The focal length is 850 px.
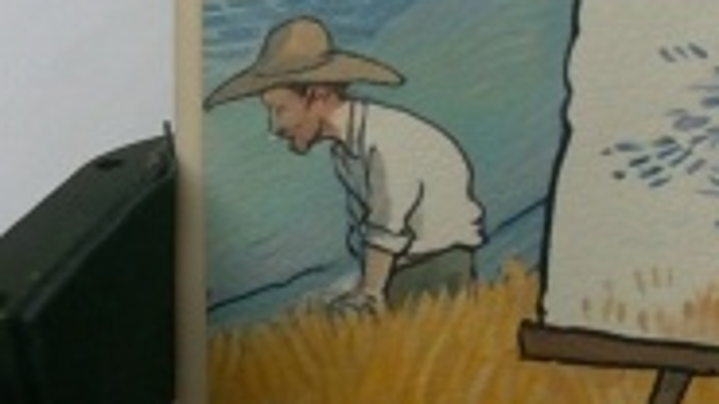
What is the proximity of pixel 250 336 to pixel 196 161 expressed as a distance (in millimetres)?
17

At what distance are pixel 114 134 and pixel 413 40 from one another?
0.171 metres

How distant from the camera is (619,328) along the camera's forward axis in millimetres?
76

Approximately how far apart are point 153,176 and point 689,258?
0.165 ft

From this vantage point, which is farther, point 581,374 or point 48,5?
point 48,5

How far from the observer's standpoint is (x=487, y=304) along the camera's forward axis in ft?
0.254

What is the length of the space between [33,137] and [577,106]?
0.198 m

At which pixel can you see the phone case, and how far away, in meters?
(538, 141), 0.077 meters

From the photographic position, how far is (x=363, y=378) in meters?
0.079

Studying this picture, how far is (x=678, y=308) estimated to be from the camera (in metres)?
0.075

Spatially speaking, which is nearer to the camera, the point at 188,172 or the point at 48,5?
the point at 188,172

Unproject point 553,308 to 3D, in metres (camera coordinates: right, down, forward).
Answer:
(0.018, 0.010, 0.077)

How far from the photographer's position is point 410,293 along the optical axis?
0.078 metres

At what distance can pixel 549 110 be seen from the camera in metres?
0.077

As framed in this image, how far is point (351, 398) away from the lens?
7.9 centimetres

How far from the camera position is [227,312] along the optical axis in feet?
0.270

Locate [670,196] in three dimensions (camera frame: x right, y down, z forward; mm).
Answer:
(29, 0, 75)
